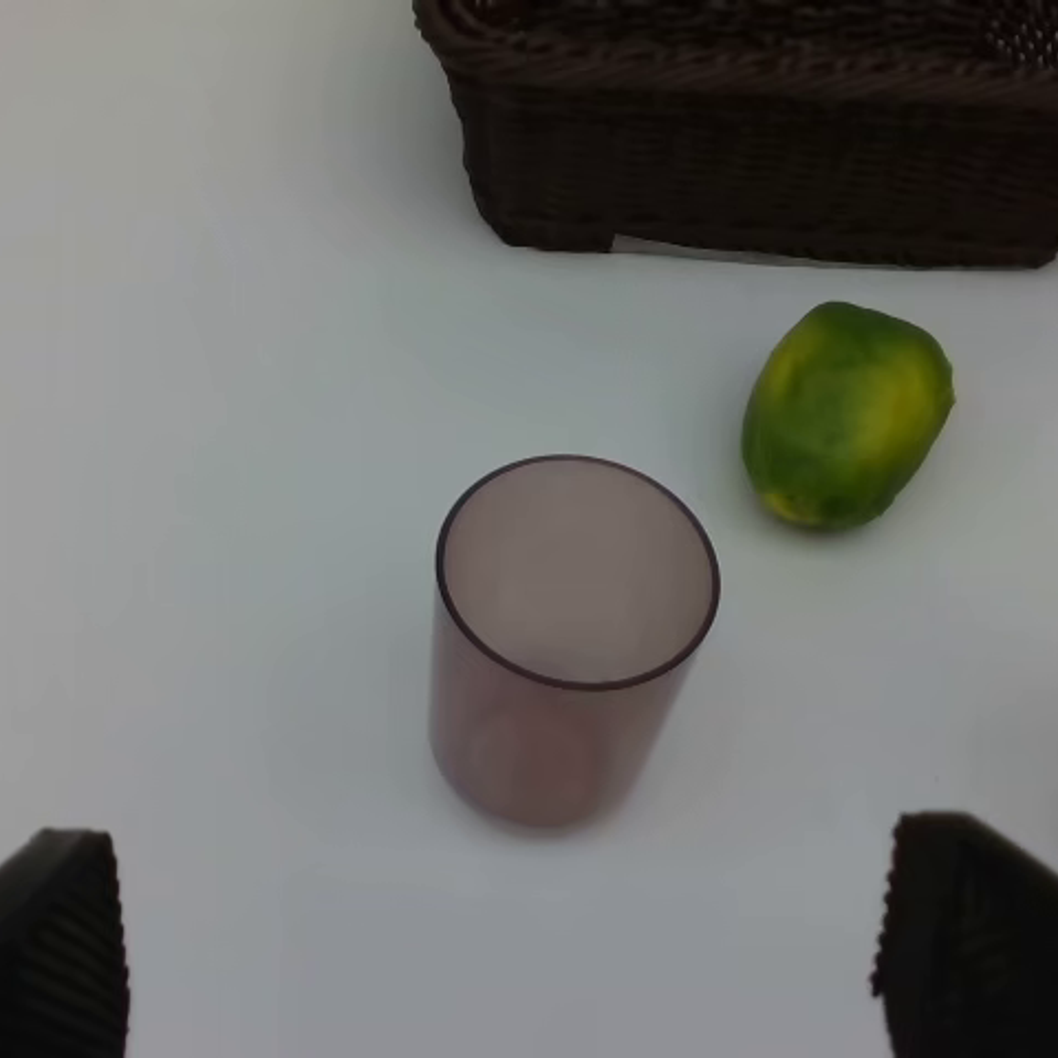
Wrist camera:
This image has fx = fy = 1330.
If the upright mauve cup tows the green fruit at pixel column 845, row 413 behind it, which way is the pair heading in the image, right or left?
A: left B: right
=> A
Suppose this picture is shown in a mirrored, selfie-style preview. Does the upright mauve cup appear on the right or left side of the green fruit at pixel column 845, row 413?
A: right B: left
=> A
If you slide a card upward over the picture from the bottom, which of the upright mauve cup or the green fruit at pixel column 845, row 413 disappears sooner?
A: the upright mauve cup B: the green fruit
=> A
